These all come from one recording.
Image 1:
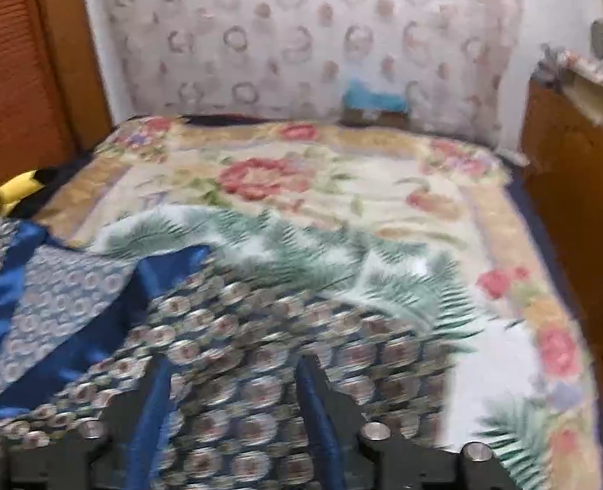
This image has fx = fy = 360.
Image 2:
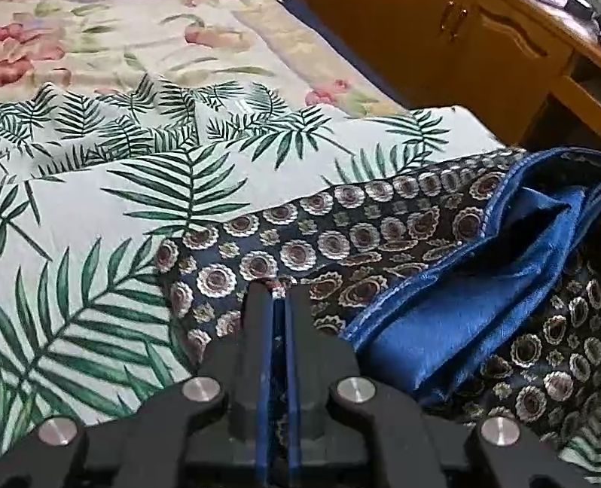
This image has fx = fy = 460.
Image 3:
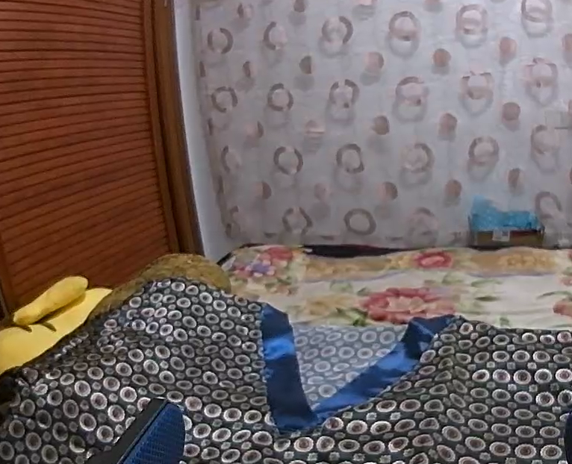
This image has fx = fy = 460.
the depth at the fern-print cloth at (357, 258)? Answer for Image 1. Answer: approx. 61.4 centimeters
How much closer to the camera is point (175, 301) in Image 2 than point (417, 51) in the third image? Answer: 172.3 centimeters
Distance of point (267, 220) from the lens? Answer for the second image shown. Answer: approx. 22.2 centimeters
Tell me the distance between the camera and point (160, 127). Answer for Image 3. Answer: approx. 142.5 centimeters
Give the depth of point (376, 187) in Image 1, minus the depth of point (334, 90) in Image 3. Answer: -120.3 centimeters
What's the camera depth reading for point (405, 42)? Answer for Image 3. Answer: approx. 193.3 centimeters
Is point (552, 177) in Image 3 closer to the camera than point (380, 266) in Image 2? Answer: nope
